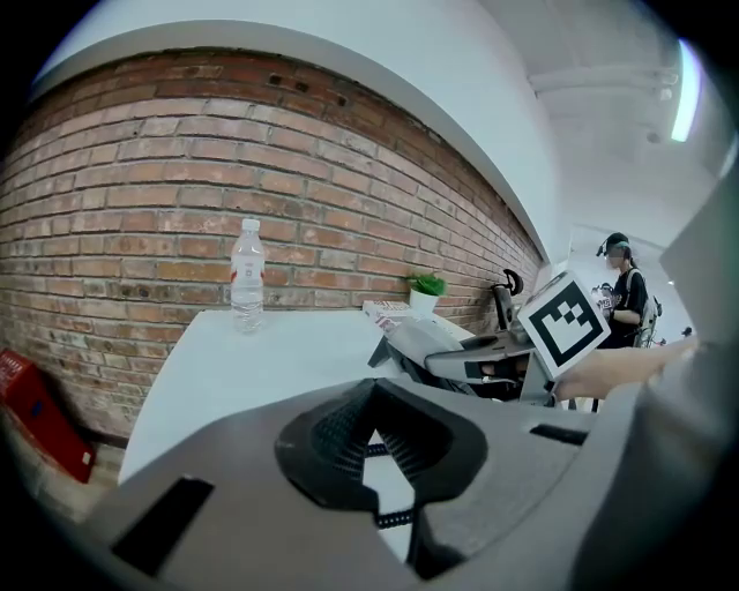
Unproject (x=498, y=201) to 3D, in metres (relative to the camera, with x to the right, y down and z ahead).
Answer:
(0.774, -0.568, 0.851)

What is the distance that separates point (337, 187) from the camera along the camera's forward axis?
17.05 inches

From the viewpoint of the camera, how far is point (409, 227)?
59.4 cm

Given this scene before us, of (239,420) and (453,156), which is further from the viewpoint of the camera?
(453,156)

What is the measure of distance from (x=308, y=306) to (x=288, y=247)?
17.9 centimetres

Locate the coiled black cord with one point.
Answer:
[385, 521]

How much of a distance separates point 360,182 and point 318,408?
21.36 inches

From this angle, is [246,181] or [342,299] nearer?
[246,181]

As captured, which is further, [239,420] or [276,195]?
[276,195]

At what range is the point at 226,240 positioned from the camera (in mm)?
340

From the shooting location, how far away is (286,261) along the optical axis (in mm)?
431

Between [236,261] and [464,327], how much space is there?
1191 mm

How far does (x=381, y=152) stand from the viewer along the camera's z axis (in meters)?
0.45

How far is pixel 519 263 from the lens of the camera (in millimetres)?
1325

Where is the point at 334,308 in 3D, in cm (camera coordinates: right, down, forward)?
(-11.6, 4.5, 54.3)

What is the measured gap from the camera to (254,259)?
0.28 metres

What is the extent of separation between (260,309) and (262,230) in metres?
0.20

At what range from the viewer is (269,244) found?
39.6 centimetres
